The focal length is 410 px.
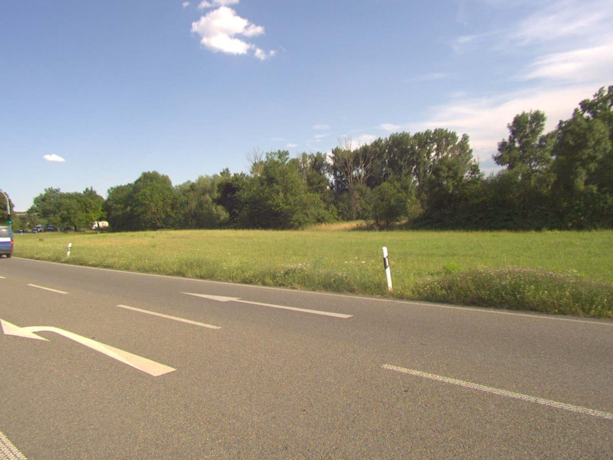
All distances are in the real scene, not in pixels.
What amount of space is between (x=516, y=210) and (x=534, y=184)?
2633 mm

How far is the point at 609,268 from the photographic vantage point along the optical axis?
35.9 feet

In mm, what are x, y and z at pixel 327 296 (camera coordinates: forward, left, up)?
(9033, -447, -1418)

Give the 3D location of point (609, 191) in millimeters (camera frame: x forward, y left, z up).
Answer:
(35628, -25173, 3123)

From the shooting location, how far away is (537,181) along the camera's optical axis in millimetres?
38381

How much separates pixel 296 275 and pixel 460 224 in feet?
117

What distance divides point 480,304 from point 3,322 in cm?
855

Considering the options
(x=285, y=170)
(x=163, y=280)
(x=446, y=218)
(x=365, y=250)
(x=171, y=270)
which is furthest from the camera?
(x=285, y=170)

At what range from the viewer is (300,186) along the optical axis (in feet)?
235

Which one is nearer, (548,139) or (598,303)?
(598,303)

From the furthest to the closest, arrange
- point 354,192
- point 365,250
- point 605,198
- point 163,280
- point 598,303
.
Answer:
point 354,192 → point 605,198 → point 365,250 → point 163,280 → point 598,303

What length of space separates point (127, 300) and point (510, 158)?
138ft

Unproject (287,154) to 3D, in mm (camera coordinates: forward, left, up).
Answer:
(66880, 3231, 11987)

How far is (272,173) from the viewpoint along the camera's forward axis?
74.8 m

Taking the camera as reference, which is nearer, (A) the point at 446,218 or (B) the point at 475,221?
(B) the point at 475,221

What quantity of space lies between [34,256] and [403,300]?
26391mm

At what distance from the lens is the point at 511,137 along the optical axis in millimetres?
45250

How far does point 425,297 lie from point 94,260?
16.4 meters

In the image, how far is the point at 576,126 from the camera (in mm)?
36368

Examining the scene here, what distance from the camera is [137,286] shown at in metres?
11.3

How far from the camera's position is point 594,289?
23.4 feet

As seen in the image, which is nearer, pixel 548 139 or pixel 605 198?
pixel 605 198

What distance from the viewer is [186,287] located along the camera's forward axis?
11031 mm
